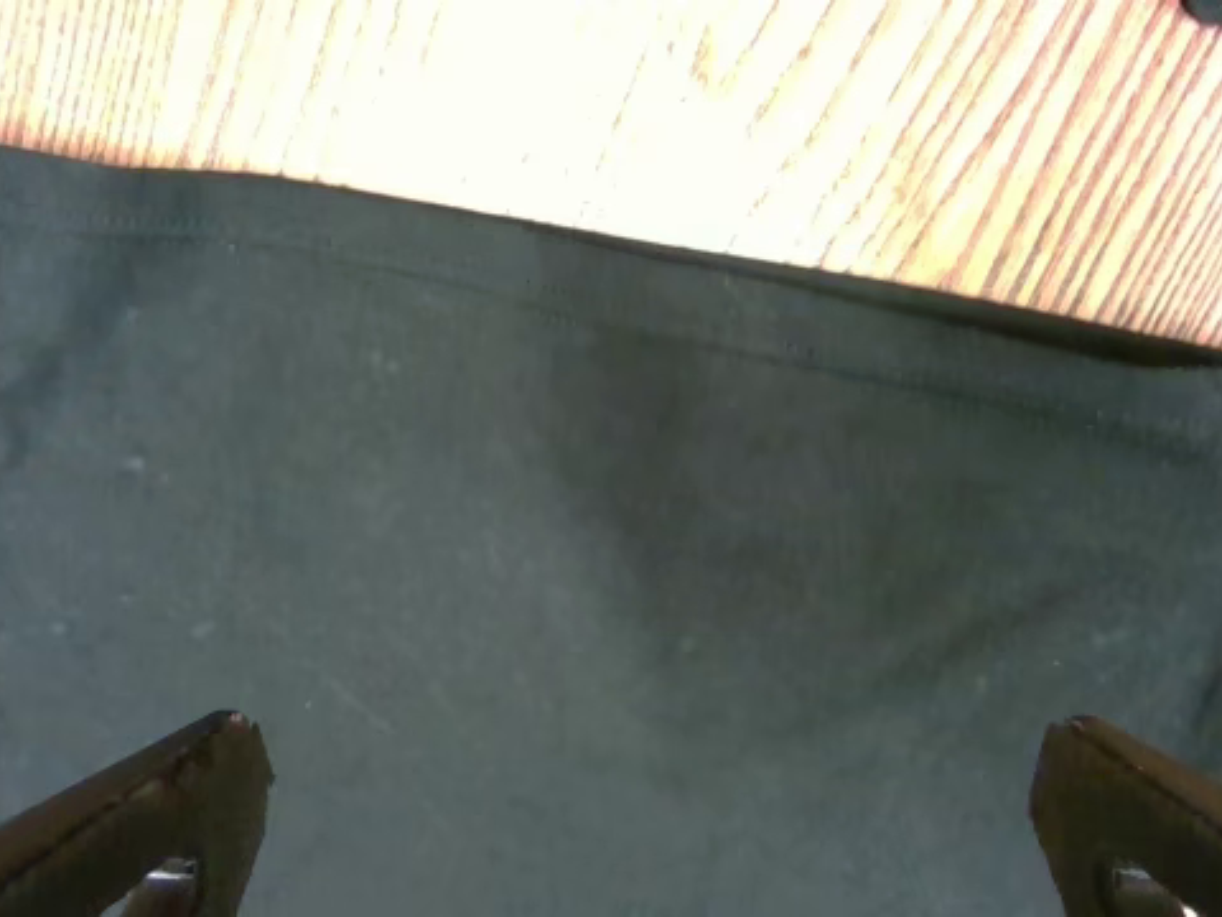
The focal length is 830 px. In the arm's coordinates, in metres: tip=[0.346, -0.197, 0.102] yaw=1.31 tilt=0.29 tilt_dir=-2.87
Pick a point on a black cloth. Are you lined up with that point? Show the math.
Black cloth: pixel (653, 546)
Where the gripper would land: (720, 520)
Gap right in the picture ≈ -0.017 m
Gap up in the picture ≈ -0.008 m
Picture right, in the arm's axes = (cos(yaw), sin(yaw)) = (cos(1.31), sin(1.31)) = (0.258, 0.966)
Picture up, in the arm's axes = (-sin(yaw), cos(yaw)) = (-0.966, 0.258)
Move = gap right × picture right + gap up × picture up = -0.017 × (0.258, 0.966) + (-0.008) × (-0.966, 0.258) = (0.003, -0.018) m
New position = tip + move = (0.346, -0.197) + (0.003, -0.018) = (0.349, -0.215) m
Distance to move = √(0.003² + (-0.018)²) = 0.018 m
Lined up (within 0.02 m)? 0.018 < 0.02, so yes
